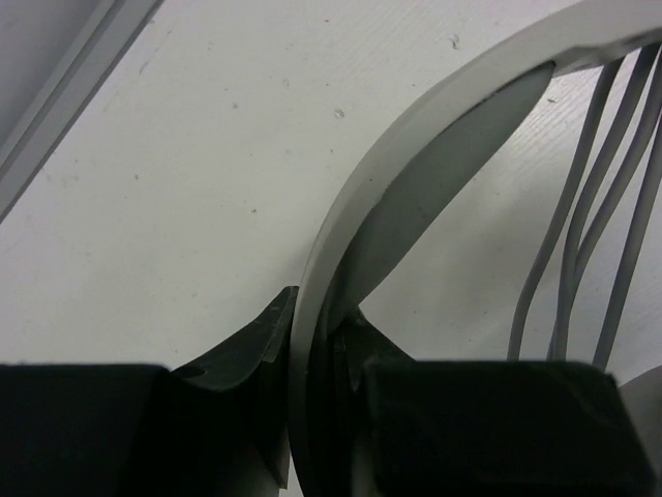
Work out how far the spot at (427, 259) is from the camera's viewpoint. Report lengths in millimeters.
About 289 mm

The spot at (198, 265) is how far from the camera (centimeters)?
About 33.2 cm

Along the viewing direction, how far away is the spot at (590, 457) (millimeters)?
About 29 mm

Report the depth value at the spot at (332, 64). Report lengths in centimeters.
About 28.3 cm

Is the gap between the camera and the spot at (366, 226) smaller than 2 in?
No

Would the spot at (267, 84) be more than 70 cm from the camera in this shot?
No

